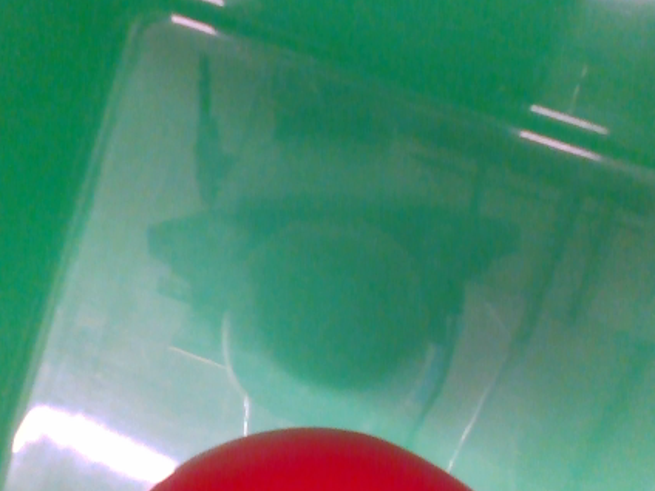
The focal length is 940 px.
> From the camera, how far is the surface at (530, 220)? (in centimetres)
~23.4 centimetres
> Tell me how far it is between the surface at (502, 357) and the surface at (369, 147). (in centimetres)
~6.3 centimetres
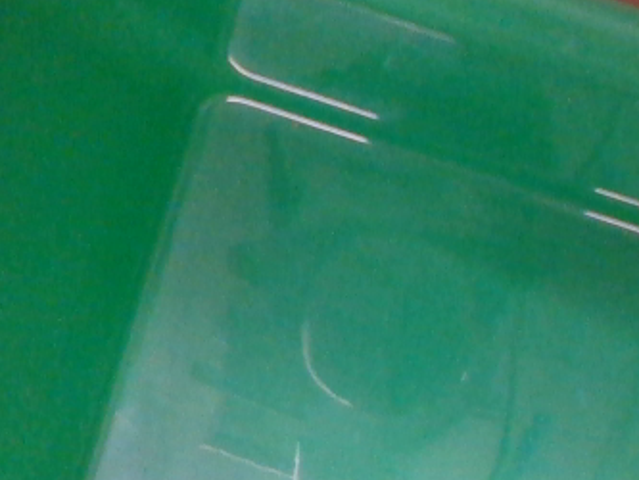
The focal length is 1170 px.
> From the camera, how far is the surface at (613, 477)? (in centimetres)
~31.8 centimetres
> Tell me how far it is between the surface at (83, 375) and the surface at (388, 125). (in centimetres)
~10.2 centimetres
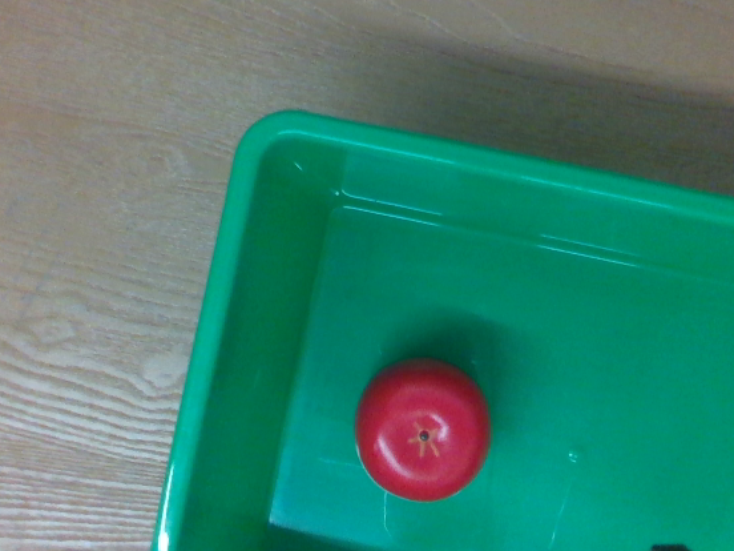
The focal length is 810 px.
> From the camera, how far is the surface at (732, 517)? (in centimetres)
~47.5 centimetres
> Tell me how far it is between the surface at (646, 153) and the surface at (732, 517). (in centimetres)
~21.8 centimetres
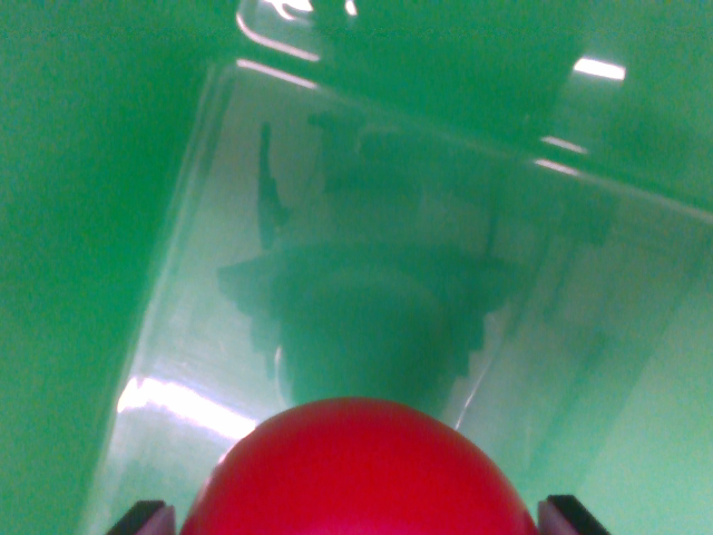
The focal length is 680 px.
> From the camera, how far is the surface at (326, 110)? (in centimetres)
~19.5 centimetres
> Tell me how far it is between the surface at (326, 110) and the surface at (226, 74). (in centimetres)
~3.0 centimetres
